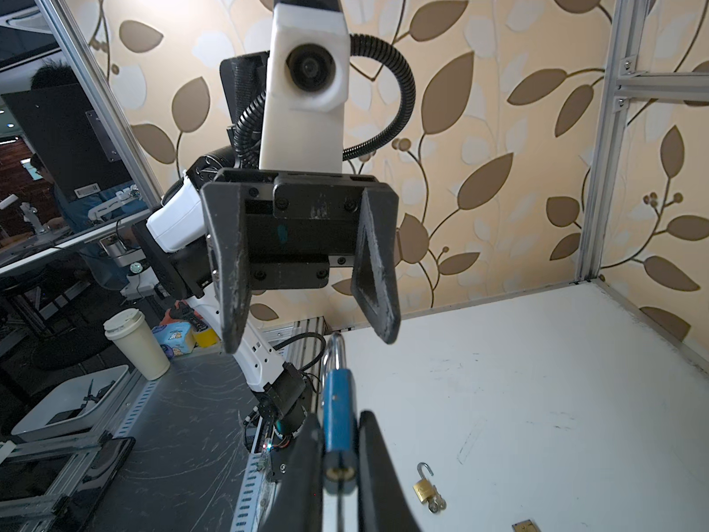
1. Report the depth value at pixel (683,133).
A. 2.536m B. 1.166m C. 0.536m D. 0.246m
C. 0.536m
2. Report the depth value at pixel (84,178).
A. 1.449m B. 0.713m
B. 0.713m
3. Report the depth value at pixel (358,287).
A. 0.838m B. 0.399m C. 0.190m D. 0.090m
C. 0.190m
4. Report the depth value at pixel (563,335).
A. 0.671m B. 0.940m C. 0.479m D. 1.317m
A. 0.671m
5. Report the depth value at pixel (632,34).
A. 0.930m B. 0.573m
B. 0.573m
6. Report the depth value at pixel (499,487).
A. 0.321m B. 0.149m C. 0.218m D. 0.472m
D. 0.472m
